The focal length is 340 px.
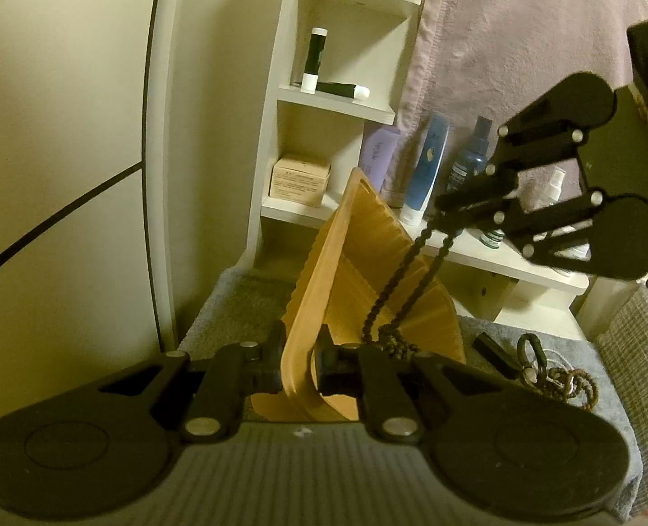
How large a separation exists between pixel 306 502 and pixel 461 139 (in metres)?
0.42

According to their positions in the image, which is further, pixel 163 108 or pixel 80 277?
pixel 163 108

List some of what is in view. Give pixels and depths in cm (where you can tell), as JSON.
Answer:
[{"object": "grey cloth", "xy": [239, 306], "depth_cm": 36.0}, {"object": "dark beaded necklace", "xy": [421, 285]}, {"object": "brown bead bracelet", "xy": [575, 385]}, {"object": "orange tray", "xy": [356, 279], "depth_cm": 36.0}]

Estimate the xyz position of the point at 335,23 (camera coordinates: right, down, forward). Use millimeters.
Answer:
(18, -287, 328)

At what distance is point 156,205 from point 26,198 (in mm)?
230

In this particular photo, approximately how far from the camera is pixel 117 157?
0.33 meters

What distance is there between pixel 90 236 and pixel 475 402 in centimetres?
39.6

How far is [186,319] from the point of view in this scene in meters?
0.62

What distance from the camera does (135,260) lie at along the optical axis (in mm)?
432

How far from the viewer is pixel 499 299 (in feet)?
1.36

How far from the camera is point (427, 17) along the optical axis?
0.30 m

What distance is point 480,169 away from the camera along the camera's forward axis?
0.36 metres

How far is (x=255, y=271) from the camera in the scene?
0.41m

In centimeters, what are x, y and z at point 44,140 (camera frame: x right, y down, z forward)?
(-24.8, -10.7, 20.6)

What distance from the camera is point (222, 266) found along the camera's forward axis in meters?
0.55

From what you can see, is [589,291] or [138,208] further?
[589,291]

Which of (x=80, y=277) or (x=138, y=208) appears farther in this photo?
(x=138, y=208)

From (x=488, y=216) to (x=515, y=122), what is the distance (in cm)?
6.6
